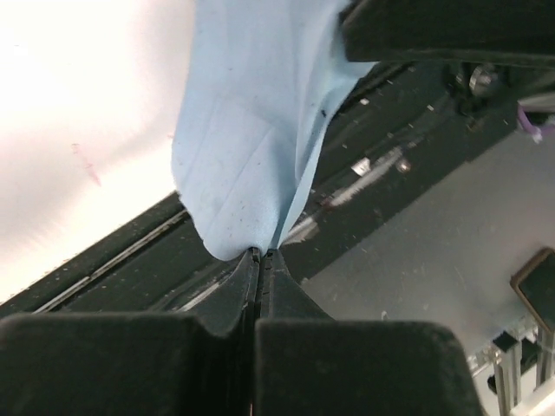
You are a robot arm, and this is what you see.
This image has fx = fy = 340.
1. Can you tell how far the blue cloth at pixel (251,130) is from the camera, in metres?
About 0.143 metres.
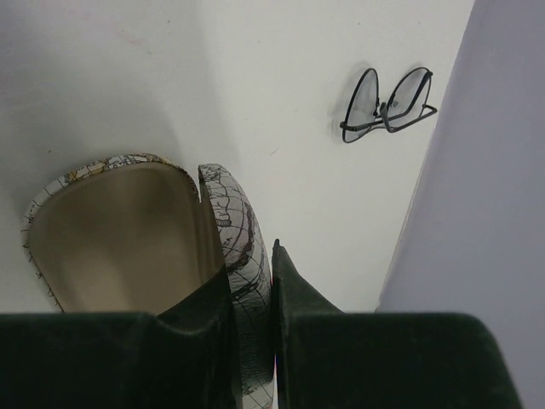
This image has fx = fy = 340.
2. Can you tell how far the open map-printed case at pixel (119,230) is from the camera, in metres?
About 0.124 metres.
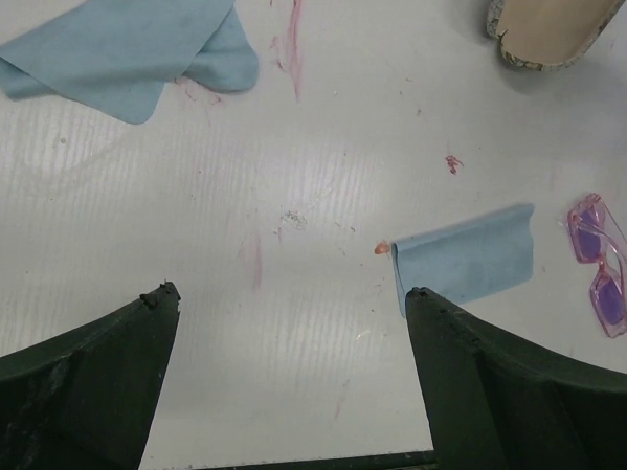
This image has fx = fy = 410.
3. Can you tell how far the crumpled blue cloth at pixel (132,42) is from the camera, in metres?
About 0.232 metres.
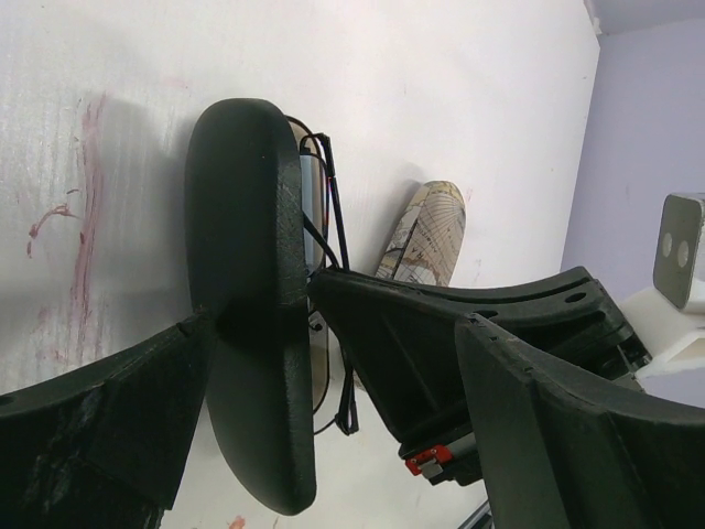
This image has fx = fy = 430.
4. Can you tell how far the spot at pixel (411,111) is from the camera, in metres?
About 0.305 metres.
